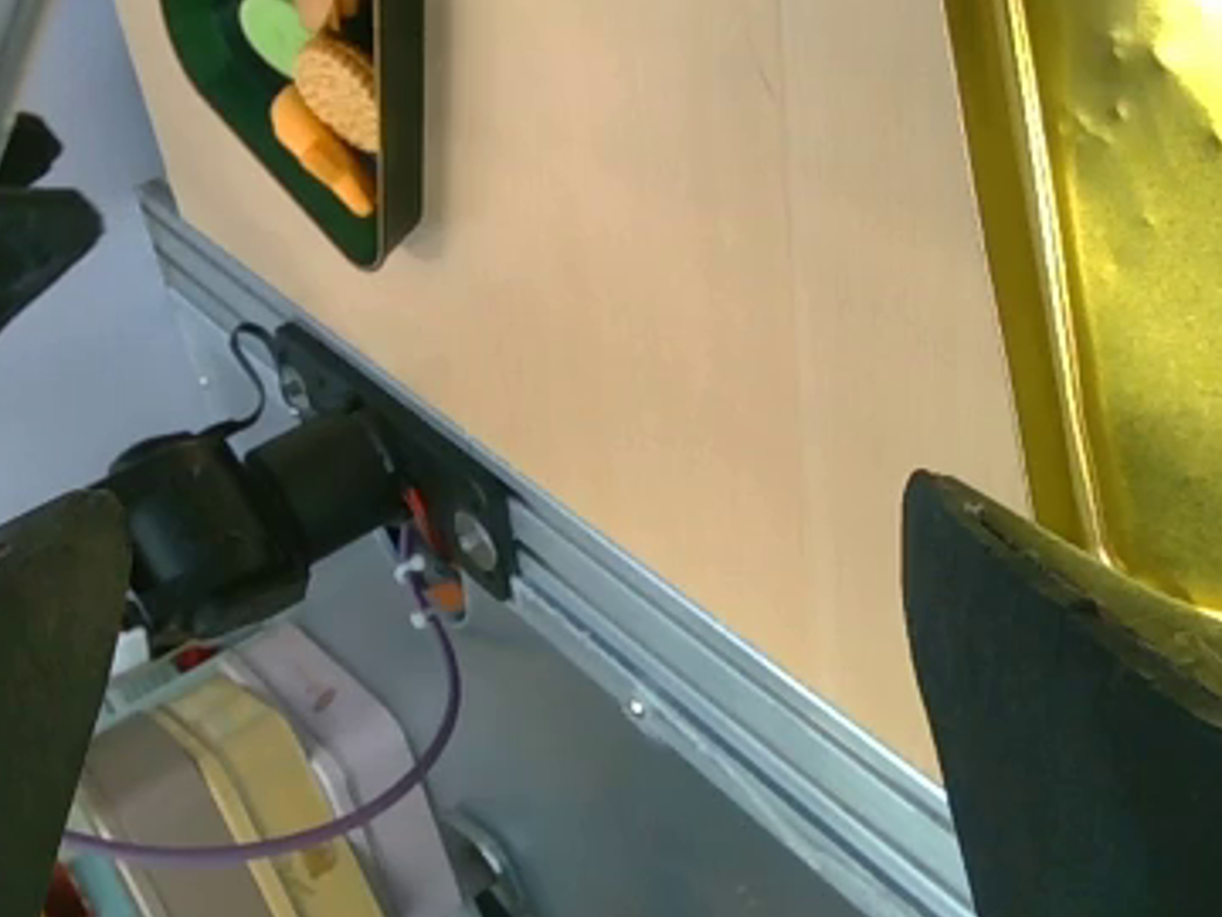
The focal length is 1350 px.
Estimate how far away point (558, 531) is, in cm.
54.3
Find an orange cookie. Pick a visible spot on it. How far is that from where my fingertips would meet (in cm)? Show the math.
Where the fingertips would meet: pixel (509, 509), depth ≈ 14.9 cm
Orange cookie: pixel (334, 73), depth ≈ 46.9 cm
Forward = object depth - fingertip depth = 46.9 - 14.9 = 32.0 cm
Right of the fingertips ≈ -7.2 cm
Down from the fingertips ≈ -11.1 cm
Distance = sqrt(forward^2 + right^2 + down^2) = sqrt(32.0^2 + (-7.2)^2 + (-11.1)^2) = 34.6 cm
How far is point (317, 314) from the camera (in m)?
0.665
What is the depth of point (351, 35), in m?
0.468
